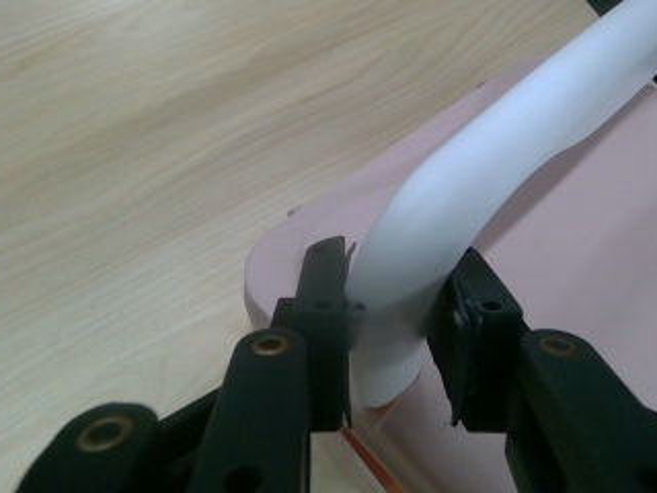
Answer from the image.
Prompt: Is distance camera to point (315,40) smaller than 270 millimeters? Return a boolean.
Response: False

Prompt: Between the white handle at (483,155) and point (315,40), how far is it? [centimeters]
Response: 35.0 centimeters

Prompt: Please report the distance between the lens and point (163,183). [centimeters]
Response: 32.4 centimeters

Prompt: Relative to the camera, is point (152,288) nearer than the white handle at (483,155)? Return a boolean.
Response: False

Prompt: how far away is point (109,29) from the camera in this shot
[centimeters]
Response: 34.9 centimeters

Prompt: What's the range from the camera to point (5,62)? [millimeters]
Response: 323 millimeters

